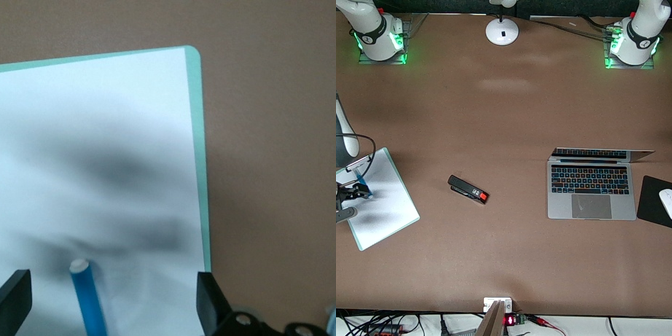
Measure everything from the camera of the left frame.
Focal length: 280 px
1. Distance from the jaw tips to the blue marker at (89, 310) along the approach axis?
About 4.8 centimetres.
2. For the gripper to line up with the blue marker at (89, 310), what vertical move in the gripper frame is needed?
Down 5.0 centimetres.
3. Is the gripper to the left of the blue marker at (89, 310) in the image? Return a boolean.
False
